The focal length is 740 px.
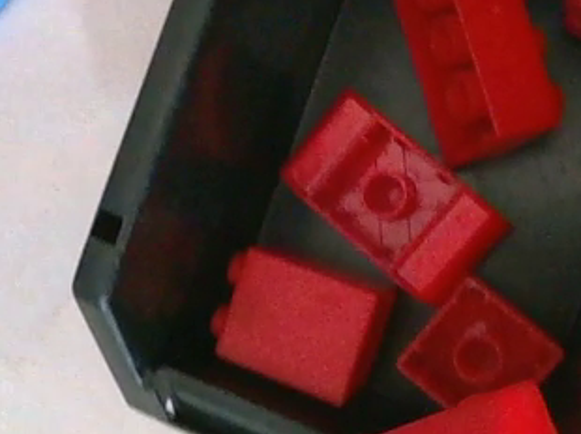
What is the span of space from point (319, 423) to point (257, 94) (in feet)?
0.29

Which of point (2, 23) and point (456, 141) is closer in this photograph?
point (456, 141)

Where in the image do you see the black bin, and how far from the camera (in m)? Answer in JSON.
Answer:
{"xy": [173, 113], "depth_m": 0.162}

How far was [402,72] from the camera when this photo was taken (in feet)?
0.72

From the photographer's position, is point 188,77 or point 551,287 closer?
point 188,77

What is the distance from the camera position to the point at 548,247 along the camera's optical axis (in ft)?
0.68

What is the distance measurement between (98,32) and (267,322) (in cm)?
12.2

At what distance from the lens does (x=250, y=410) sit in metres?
0.19

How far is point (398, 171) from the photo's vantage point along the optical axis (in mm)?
203

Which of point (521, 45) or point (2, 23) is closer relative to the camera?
point (521, 45)

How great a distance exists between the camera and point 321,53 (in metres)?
0.23

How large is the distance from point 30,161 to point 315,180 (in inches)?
4.40

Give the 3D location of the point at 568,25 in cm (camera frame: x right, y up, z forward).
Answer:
(7.6, 5.2, 19.8)

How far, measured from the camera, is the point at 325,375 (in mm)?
193

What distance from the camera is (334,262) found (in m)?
0.23

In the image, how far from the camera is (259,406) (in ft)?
0.62

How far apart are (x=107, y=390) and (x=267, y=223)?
3.17 inches

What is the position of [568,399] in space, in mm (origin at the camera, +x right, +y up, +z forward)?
(63, -42, 163)
